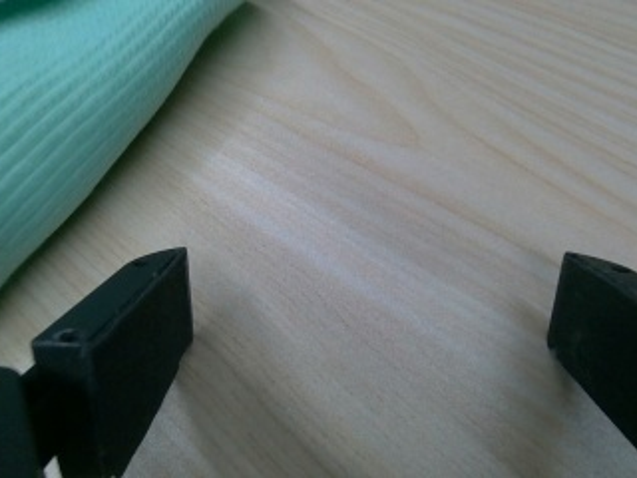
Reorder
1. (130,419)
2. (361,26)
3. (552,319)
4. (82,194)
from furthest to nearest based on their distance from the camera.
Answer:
(361,26)
(82,194)
(552,319)
(130,419)

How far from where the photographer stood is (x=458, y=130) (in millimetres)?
131

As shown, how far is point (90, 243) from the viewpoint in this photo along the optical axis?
114mm

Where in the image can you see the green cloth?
(16, 128)

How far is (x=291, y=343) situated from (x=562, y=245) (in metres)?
0.075

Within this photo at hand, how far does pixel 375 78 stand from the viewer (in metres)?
0.142

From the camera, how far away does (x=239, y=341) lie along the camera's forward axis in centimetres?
10.1

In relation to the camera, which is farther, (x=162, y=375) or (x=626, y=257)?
(x=626, y=257)

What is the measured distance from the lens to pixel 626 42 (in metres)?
0.148

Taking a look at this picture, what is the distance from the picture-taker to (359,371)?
98mm

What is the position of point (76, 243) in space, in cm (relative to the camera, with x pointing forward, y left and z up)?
(11.4, 6.3, -0.1)

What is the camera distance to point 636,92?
13.7 cm

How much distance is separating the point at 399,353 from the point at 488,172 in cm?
6.0

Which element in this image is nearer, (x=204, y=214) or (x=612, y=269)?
(x=612, y=269)

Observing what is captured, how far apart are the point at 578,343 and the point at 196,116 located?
0.118 m

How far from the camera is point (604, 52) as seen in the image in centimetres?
14.6

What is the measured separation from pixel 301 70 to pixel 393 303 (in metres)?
0.085

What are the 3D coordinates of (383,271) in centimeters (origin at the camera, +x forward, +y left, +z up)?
(10.9, -1.6, -0.8)
